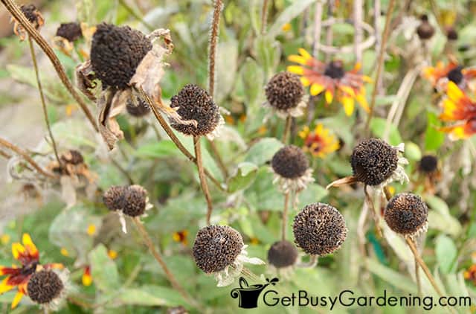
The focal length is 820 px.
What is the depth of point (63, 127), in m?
0.416
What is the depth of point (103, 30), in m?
0.259
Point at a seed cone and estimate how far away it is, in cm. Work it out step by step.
Pixel: (117, 53)
Edge pixels: (108, 85), (126, 26)
Span in pixels = sqrt((126 - 108)**2 + (85 - 26)**2) = 62 px
Physical span ~ 2.0 cm
Distance = focal length * physical span / span in pixels = 820 * 2.0 / 62 = 26.5 cm
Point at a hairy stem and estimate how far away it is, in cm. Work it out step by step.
Pixel: (43, 97)
Edge pixels: (28, 36), (59, 164)
Span in pixels = sqrt((59 - 28)**2 + (164 - 36)**2) = 132 px
Physical span ~ 5.7 cm
Distance = focal length * physical span / span in pixels = 820 * 5.7 / 132 = 35.4 cm
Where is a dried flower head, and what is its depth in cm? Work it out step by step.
Pixel: (221, 253)
Edge pixels: (198, 230), (240, 272)
Span in pixels = sqrt((240 - 198)**2 + (272 - 230)**2) = 59 px
Physical span ~ 2.1 cm
Distance = focal length * physical span / span in pixels = 820 * 2.1 / 59 = 29.2 cm
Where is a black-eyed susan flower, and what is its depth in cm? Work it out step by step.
Pixel: (331, 80)
Edge pixels: (288, 57), (368, 106)
Span in pixels = sqrt((368 - 288)**2 + (106 - 57)**2) = 94 px
Physical span ~ 4.7 cm
Distance = focal length * physical span / span in pixels = 820 * 4.7 / 94 = 41.0 cm
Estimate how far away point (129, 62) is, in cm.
25.9
